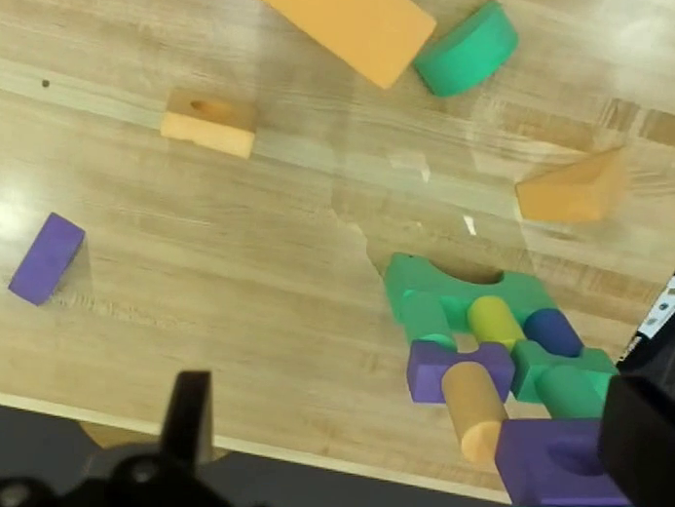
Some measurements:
Operator: Is the orange block at <573, 195> wider than 120mm across?
Robot: no
Operator: which way must the orange block at <573, 195> travel sideways to end up centred in the photo?
Robot: left
